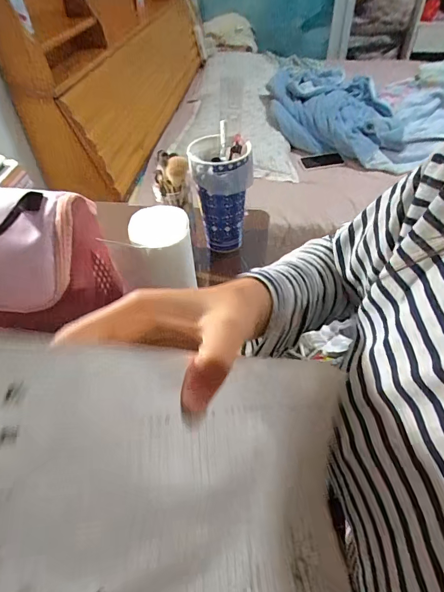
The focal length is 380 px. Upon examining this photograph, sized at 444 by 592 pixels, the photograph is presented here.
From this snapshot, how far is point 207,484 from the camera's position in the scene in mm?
194

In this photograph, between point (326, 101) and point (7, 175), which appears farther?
point (326, 101)

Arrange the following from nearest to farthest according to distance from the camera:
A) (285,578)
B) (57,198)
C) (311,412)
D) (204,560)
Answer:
(204,560) < (285,578) < (311,412) < (57,198)

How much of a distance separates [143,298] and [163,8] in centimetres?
165.5

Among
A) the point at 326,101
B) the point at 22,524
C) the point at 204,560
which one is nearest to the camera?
the point at 22,524

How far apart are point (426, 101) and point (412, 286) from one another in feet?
5.593

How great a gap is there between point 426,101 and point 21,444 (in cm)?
192.0

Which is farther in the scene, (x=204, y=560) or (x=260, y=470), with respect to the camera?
(x=260, y=470)

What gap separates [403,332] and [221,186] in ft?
1.110

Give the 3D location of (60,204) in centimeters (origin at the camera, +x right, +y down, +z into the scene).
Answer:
(-17.0, -9.6, 39.8)

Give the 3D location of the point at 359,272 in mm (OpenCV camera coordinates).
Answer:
(129, -22, 354)

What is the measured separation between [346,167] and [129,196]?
0.791 metres

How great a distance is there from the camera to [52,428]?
5.15 inches

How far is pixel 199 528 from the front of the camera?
0.189 metres

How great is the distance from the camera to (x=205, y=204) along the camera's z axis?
1.823 ft

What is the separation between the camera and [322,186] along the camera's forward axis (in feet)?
4.535

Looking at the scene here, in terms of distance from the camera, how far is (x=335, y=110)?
142.7cm

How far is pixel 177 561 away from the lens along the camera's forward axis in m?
0.177

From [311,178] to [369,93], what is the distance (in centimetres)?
53.4

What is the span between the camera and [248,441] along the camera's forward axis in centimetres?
22.6

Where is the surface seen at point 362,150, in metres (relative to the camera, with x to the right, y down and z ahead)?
(0.515, -0.532, 1.388)

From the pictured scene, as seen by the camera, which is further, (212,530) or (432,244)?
(432,244)

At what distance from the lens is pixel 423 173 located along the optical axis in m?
0.265
